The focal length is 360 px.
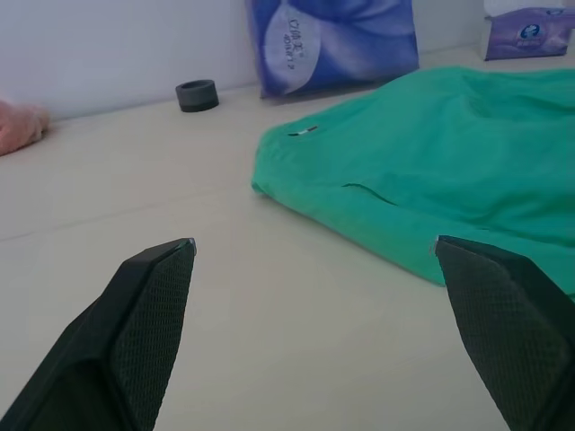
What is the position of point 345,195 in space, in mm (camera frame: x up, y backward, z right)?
(15, -238, 39)

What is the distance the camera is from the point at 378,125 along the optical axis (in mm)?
319

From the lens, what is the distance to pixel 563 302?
0.209 feet

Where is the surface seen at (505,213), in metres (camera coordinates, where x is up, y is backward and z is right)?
(0.002, -0.203, 0.126)

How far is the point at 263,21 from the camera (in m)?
0.48

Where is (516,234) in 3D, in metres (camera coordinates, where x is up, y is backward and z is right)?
(-0.010, -0.194, 0.127)

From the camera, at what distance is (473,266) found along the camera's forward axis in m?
0.08

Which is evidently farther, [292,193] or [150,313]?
[292,193]

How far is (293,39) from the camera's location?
0.48 metres

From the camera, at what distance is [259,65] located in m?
0.49

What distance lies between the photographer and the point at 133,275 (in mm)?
73

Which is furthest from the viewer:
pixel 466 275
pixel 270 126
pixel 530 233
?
pixel 270 126

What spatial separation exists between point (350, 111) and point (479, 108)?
0.385 feet

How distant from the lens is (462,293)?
0.09m

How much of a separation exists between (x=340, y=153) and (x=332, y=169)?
0.03 m

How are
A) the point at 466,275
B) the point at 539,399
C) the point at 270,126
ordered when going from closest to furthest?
the point at 539,399, the point at 466,275, the point at 270,126

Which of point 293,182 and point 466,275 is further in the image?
point 293,182

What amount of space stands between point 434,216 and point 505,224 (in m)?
0.04

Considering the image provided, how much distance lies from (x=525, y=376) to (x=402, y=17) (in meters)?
0.55

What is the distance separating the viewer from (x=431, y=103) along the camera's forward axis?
29.1cm

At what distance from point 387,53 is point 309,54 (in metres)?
0.11

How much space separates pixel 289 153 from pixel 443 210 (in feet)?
0.46

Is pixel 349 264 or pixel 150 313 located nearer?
pixel 150 313
